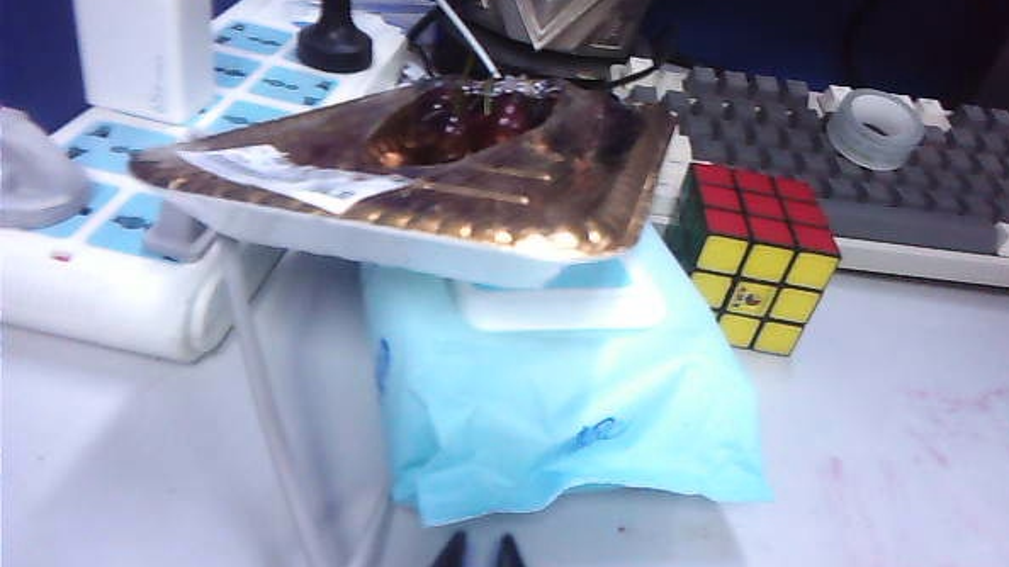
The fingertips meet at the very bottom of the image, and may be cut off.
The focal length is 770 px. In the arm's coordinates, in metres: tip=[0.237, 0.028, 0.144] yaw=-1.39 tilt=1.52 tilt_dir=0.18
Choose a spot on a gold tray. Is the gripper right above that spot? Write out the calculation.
Gold tray: at (425, 170)
Spot straight below the gripper: below the image
Gap right in the image ≈ -0.029 m
Gap up in the image ≈ 0.150 m
Image right, in the arm's axes = (cos(yaw), sin(yaw)) = (cos(-1.39), sin(-1.39)) = (0.180, -0.984)
Image up, in the arm's axes = (-sin(yaw), cos(yaw)) = (0.984, 0.180)
Move = gap right × image right + gap up × image up = -0.029 × (0.180, -0.984) + 0.150 × (0.984, 0.180) = (0.142, 0.056) m
Target = tip + move = (0.237, 0.028) + (0.142, 0.056) = (0.379, 0.084) m
Length of the move = √(0.142² + 0.056²) = 0.153 m
Lined up (within 0.02 m)? 0.153 ≥ 0.02, so no
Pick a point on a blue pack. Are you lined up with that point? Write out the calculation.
Blue pack: at (563, 409)
Spot straight below the gripper: below the image
Gap right in the image ≈ 0.023 m
Gap up in the image ≈ 0.106 m
Image right, in the arm's axes = (cos(yaw), sin(yaw)) = (cos(-1.39), sin(-1.39)) = (0.180, -0.984)
Image up, in the arm's axes = (-sin(yaw), cos(yaw)) = (0.984, 0.180)
Move = gap right × image right + gap up × image up = 0.023 × (0.180, -0.984) + 0.106 × (0.984, 0.180) = (0.108, -0.004) m
Target = tip + move = (0.237, 0.028) + (0.108, -0.004) = (0.345, 0.024) m
Length of the move = √(0.108² + (-0.004)²) = 0.108 m
Lined up (within 0.02 m)? 0.108 ≥ 0.02, so no
